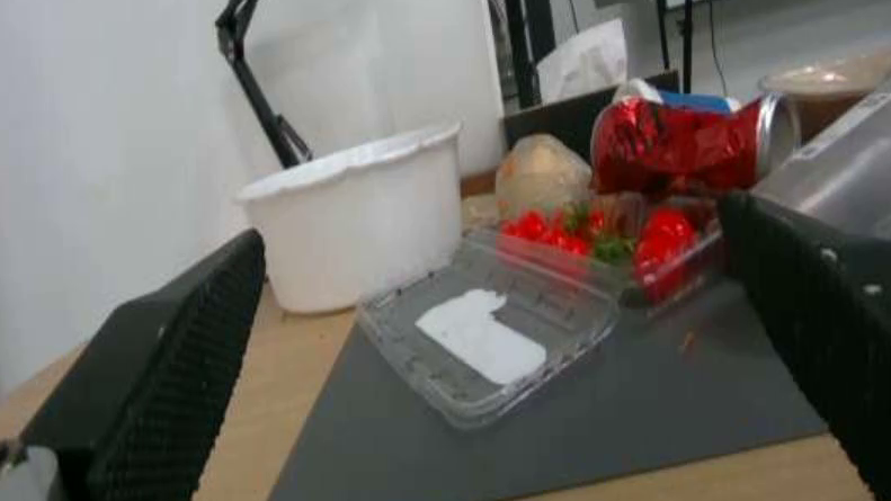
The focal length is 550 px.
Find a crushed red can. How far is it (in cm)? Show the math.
Pixel: (653, 148)
Edge pixels: (694, 110), (696, 192)
Size in the image = sqrt((696 - 694)**2 + (192 - 110)**2) = 82 px
Physical size ~ 5.8 cm
Distance from the camera = focal length * physical size / size in the image = 550 * 5.8 / 82 = 38.9 cm
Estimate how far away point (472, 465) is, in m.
0.25
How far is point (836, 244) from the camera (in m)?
0.09
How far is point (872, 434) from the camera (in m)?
0.08
